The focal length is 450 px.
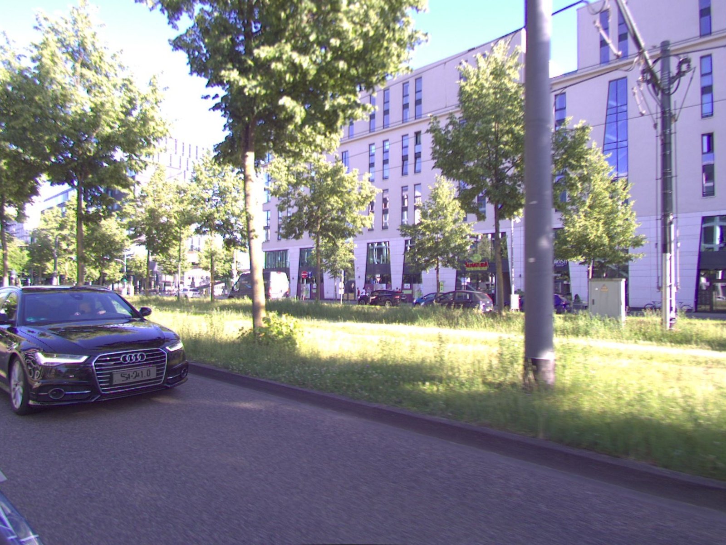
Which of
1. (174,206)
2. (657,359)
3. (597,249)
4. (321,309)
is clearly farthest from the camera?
(174,206)

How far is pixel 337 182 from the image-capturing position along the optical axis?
2209cm

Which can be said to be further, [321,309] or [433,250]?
[433,250]

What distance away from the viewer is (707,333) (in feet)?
38.8

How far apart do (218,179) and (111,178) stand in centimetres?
1644

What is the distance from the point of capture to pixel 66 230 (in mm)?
48784

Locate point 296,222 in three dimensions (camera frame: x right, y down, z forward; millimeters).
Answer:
(-9239, -6644, 62315)

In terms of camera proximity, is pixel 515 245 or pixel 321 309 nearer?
pixel 321 309

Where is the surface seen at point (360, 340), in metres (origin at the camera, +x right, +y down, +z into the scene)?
(-0.06, 1.49, 10.11)

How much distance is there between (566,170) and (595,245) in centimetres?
1064

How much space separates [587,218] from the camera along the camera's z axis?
85.3 ft

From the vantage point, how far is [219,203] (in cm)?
3032

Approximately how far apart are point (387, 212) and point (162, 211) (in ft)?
81.1

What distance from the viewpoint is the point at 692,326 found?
12.0m

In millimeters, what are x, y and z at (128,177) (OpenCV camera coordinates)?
(-7815, -3070, 14878)

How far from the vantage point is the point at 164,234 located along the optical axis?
36.1 m

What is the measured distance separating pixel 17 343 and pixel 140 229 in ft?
116

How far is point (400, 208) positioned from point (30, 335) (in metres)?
46.9

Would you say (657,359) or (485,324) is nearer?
(657,359)

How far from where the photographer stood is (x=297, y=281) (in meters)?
36.3

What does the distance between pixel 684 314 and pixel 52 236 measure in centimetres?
6561

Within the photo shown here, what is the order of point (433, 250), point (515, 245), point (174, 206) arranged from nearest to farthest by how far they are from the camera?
point (433, 250) → point (174, 206) → point (515, 245)

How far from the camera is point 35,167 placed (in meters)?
15.3
